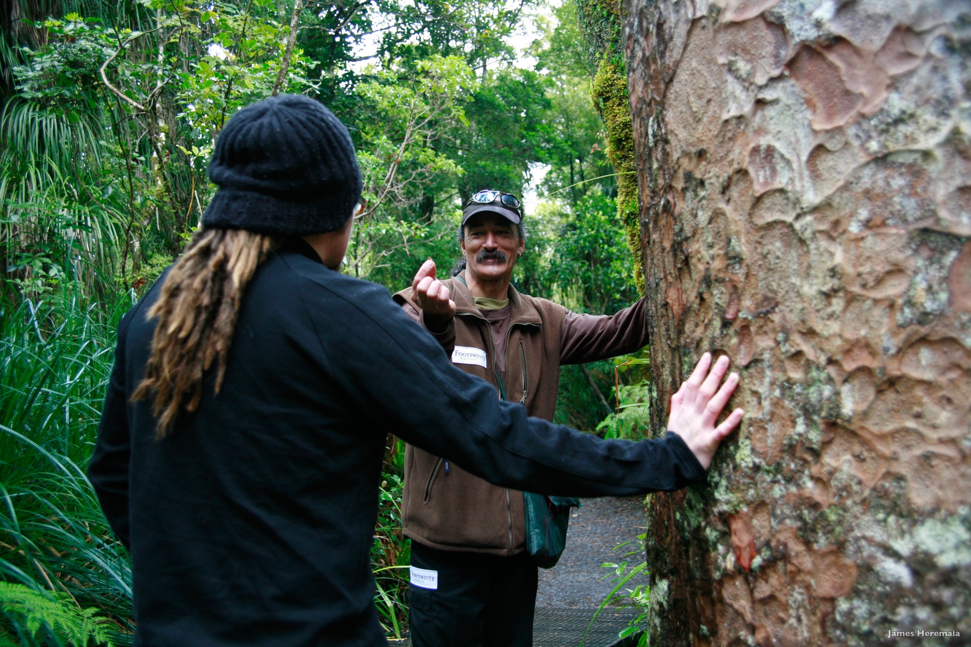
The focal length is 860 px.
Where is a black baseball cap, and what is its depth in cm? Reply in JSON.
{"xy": [494, 205], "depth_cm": 246.5}
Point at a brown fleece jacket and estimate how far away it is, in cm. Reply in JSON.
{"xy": [522, 381], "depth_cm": 224.0}
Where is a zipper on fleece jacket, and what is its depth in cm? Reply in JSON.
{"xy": [501, 397], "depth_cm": 218.6}
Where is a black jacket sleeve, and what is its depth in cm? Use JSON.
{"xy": [471, 407], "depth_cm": 134.6}
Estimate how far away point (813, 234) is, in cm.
128.7
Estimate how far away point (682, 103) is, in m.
1.44
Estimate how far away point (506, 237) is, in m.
2.46
